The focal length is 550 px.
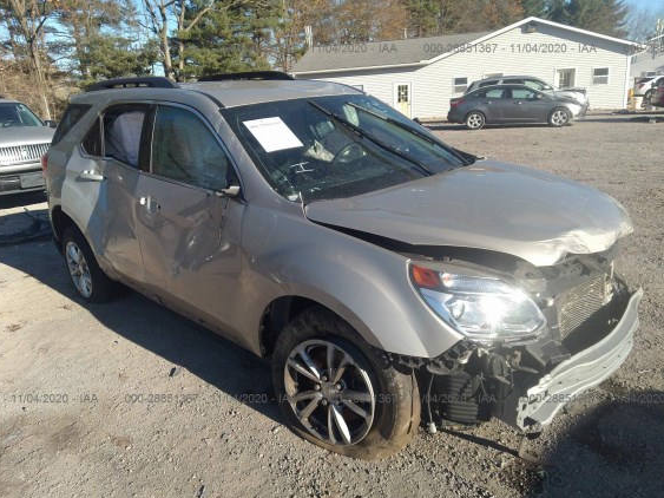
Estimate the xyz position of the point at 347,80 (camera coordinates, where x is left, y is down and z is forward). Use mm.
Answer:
(-876, -9803, 32241)

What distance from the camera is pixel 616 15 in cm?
6606

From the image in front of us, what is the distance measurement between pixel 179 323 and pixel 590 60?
30.9 m

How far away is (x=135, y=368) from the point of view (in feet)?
12.9

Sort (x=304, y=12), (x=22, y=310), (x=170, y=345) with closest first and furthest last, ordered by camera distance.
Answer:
1. (x=170, y=345)
2. (x=22, y=310)
3. (x=304, y=12)

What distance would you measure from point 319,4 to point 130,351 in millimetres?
46537

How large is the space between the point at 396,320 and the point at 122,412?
6.63 ft

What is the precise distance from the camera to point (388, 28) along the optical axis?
48154mm

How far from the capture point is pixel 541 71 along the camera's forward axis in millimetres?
30138

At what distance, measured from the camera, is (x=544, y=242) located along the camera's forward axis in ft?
8.20

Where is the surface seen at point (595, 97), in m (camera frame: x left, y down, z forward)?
(-14.01, -8.08, 29.87)

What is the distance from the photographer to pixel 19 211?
9099 mm

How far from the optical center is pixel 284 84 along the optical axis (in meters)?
4.00

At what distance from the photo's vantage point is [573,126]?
20157mm

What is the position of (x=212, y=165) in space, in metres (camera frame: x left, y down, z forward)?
(0.72, -0.50, 3.30)

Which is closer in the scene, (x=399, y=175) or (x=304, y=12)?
(x=399, y=175)

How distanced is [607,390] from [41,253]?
636 cm

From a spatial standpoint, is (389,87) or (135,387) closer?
(135,387)

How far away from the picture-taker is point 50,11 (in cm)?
2565

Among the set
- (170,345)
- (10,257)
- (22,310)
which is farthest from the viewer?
(10,257)

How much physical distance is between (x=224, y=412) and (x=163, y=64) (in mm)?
30921

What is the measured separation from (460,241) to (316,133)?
4.49 feet

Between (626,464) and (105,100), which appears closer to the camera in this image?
(626,464)
